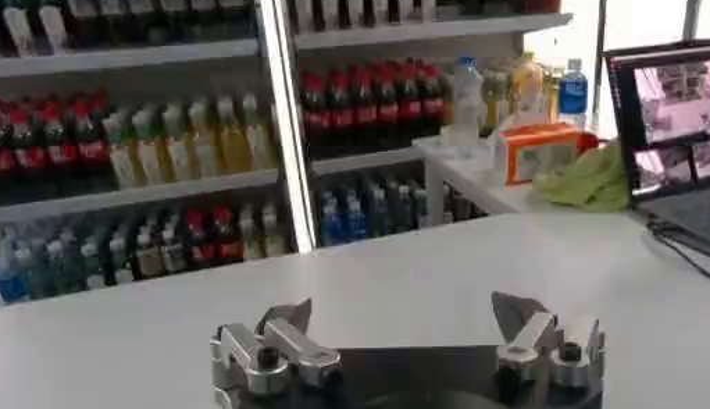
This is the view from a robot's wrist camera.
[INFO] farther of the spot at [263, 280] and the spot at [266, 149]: the spot at [266, 149]
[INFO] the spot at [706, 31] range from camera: 2.14 m
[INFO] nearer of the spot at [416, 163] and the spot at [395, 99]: the spot at [395, 99]
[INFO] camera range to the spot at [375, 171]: 1.62 m
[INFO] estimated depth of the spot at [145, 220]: 1.50 m
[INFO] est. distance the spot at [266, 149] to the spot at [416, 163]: 0.56 m
